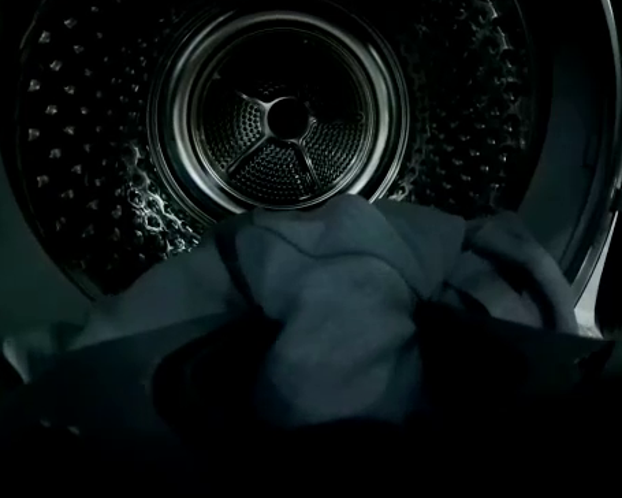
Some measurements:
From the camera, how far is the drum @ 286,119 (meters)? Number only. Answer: 0.401
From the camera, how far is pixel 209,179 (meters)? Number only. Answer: 0.437
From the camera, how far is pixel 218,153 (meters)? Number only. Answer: 0.420
